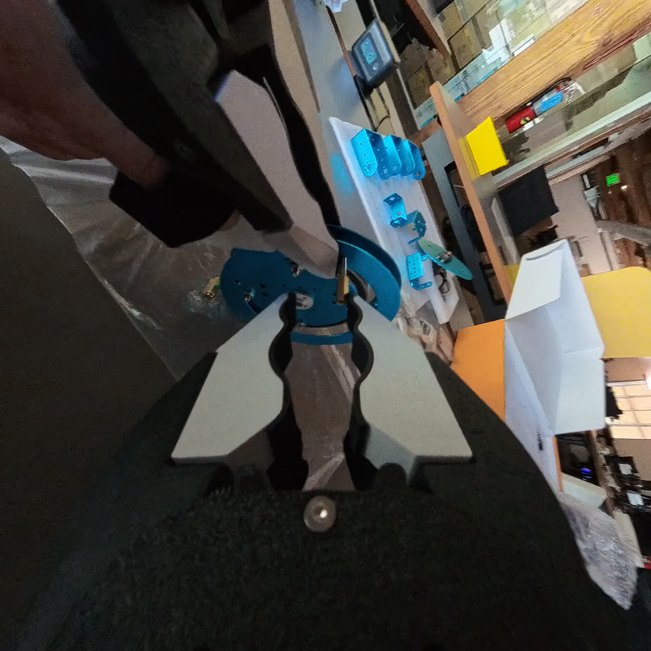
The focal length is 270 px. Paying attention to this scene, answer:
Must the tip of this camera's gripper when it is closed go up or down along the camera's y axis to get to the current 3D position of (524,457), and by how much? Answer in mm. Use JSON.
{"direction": "down", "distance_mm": 45}

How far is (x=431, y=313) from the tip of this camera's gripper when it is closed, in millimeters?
390

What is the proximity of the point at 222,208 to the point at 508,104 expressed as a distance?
2.71 metres

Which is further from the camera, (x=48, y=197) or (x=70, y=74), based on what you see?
(x=48, y=197)

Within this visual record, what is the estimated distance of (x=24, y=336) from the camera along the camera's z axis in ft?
0.43

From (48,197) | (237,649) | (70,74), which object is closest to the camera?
(237,649)

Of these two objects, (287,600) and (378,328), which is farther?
(378,328)

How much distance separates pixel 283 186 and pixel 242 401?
0.07 metres

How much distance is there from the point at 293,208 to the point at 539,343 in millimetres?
749

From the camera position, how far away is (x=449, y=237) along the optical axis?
198.2 cm

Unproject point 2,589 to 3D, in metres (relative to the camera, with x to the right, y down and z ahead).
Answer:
(-0.130, 0.106, 0.110)

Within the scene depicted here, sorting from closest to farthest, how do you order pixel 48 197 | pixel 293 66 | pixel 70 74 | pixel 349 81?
1. pixel 70 74
2. pixel 293 66
3. pixel 48 197
4. pixel 349 81

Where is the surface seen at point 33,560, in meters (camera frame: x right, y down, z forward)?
(-0.125, 0.101, 0.117)

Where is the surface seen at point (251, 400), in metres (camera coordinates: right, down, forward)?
(-0.021, 0.021, 0.077)

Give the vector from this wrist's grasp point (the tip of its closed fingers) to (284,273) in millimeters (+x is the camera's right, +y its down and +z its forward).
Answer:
(-24, -16, 11)

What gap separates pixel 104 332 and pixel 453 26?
15.788 feet

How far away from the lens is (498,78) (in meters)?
1.90

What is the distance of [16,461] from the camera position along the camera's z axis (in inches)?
4.73

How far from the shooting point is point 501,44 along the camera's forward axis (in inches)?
117.99

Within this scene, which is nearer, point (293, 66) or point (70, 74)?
point (70, 74)

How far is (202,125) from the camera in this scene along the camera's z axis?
6.2 cm

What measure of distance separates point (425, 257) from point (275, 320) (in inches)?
16.39

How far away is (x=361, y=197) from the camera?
0.41 metres

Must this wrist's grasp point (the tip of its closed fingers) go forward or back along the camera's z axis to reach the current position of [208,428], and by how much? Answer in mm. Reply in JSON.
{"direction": "back", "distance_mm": 83}

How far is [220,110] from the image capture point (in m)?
0.07

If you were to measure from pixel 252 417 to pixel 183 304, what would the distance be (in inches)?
5.70

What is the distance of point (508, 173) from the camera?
4675 millimetres
